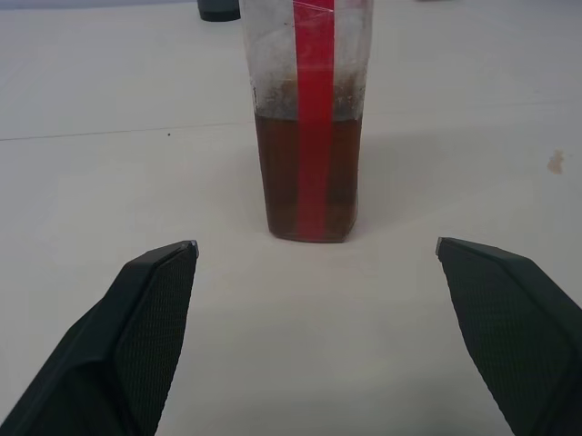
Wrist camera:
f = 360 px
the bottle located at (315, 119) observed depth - 148 millimetres
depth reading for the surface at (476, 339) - 82 millimetres
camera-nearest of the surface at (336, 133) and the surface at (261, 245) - The surface at (336, 133)
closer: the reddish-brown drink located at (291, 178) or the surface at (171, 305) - The surface at (171, 305)
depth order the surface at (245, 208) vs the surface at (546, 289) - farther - The surface at (245, 208)
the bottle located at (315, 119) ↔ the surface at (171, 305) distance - 98 millimetres
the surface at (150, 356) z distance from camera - 67 millimetres
